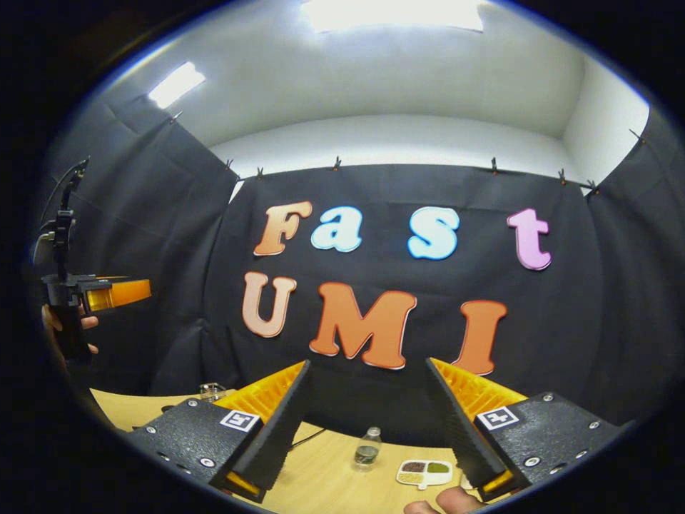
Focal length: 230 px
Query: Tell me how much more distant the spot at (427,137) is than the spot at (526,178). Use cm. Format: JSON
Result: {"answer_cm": 108.3}
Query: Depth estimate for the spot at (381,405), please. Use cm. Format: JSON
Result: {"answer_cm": 63.2}
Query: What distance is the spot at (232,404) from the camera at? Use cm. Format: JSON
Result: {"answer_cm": 8.7}
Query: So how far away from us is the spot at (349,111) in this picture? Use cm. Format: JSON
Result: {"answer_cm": 209.4}
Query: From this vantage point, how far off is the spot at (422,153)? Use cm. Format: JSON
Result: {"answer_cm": 174.5}
